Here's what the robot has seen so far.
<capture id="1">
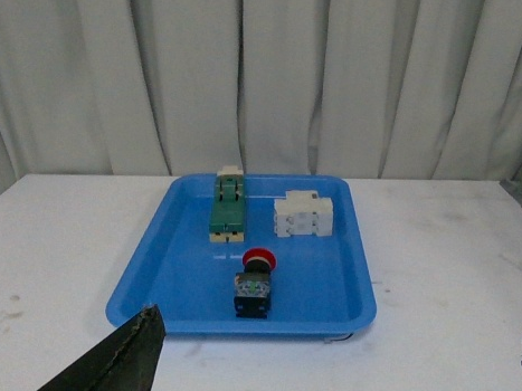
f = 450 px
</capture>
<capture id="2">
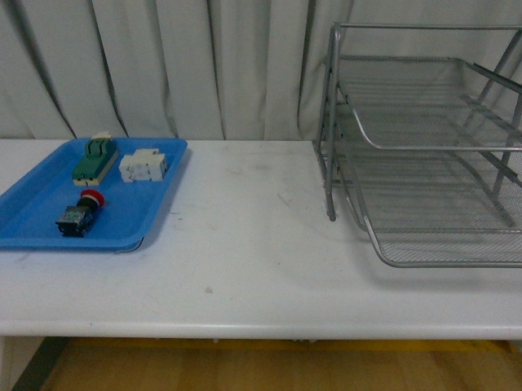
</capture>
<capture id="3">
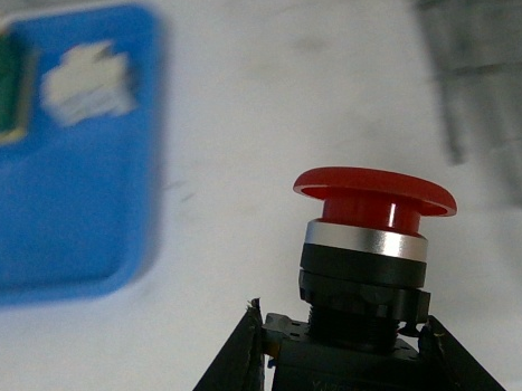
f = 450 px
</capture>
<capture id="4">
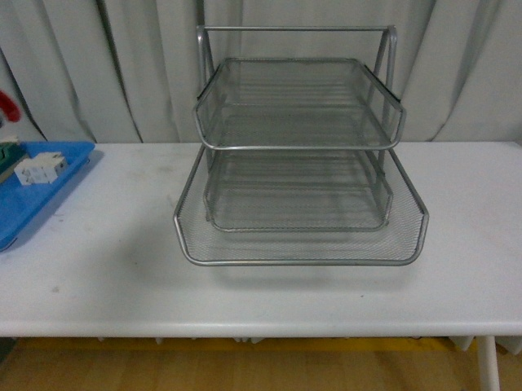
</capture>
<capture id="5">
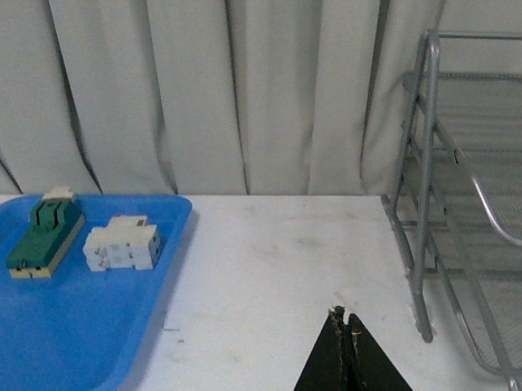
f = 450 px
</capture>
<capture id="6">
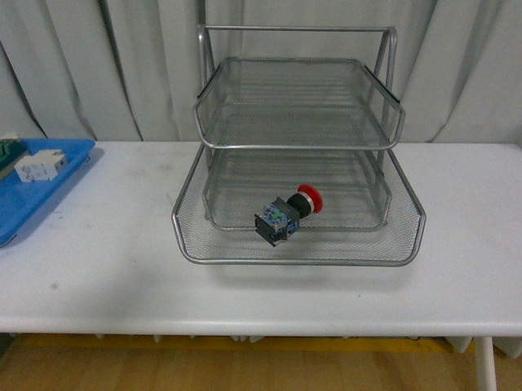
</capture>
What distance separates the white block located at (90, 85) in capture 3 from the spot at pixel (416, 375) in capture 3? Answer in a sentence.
The distance is about 42.3 centimeters.

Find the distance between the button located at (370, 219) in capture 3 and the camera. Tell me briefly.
Looks like 8.6 centimeters.

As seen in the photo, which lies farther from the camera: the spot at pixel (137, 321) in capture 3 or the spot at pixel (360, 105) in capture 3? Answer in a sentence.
The spot at pixel (360, 105) in capture 3 is the more distant one.

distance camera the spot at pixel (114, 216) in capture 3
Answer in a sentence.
It's roughly 40.7 centimeters from the lens.

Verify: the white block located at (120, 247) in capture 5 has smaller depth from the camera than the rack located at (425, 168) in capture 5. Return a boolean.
False

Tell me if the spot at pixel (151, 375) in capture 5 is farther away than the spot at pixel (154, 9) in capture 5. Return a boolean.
False

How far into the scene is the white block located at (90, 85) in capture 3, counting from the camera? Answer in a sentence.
Its depth is about 43.3 centimeters.

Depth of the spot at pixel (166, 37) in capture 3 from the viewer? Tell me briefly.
Maybe 50.9 centimeters.

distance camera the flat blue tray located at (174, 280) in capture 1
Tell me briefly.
51.9 centimeters from the camera.

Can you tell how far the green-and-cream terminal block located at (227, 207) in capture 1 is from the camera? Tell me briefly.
Around 61.1 centimeters.

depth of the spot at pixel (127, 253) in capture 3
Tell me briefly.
Looks like 38.5 centimeters.

